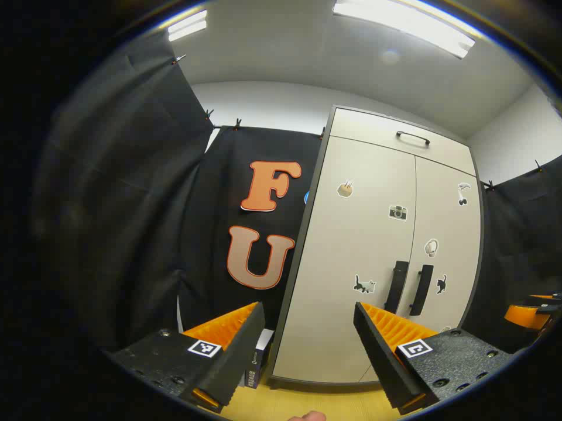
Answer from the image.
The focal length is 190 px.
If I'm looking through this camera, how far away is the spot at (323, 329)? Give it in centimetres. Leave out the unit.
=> 34.3
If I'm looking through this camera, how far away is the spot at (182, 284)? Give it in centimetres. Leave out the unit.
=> 76.7
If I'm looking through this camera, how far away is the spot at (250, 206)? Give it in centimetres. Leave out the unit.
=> 87.6
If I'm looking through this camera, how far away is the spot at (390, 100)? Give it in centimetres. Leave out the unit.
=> 134.9
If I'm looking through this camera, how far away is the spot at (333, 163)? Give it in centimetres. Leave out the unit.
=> 43.5
